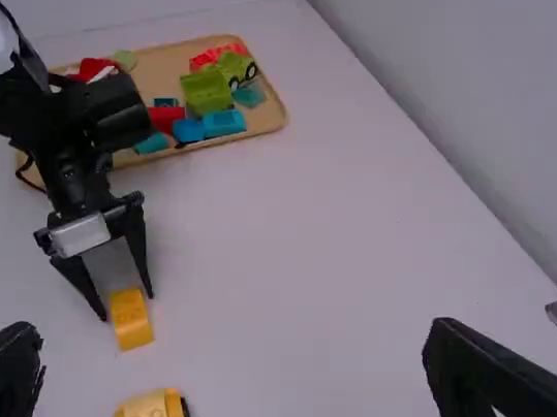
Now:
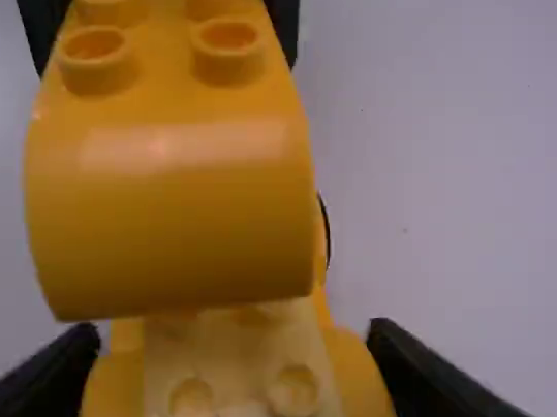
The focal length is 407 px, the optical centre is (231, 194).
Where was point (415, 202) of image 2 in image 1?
[235, 371]
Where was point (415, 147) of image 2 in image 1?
[237, 337]
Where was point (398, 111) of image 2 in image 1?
[230, 315]
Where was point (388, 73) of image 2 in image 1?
[226, 287]
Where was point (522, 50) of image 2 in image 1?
[293, 247]
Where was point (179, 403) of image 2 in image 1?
out of view
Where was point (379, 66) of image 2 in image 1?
[222, 282]
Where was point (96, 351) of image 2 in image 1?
on the gripper
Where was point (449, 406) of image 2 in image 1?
on the gripper
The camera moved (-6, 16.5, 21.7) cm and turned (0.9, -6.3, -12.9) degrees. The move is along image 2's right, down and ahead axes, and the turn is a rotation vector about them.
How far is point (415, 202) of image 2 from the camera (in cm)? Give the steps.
Same point in image 1: (235, 371)
Lens distortion: small
Corrected for the turn = (235, 371) rotated by (-0.9, 6.3, 12.9) degrees = (239, 380)
Shift in y = 380 - 202 = 178 px
Pixels from centre = 380 - 194 = 186 px
Depth = (focal length × move down - pixels from centre × move ahead) / shift = (407 × 16.5 - 186 × 21.7) / 178 = (6715.5 - 4036.2) / 178 = 2679.3 / 178 = 15.1 cm
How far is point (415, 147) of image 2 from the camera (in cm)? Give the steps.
Same point in image 1: (237, 337)
Lens distortion: small
Corrected for the turn = (237, 337) rotated by (-0.9, 6.3, 12.9) degrees = (249, 347)
Shift in y = 347 - 147 = 200 px
Pixels from centre = 347 - 194 = 153 px
Depth = (focal length × move down - pixels from centre × move ahead) / shift = (407 × 16.5 - 153 × 21.7) / 200 = (6715.5 - 3320.1) / 200 = 3395.4 / 200 = 17.0 cm
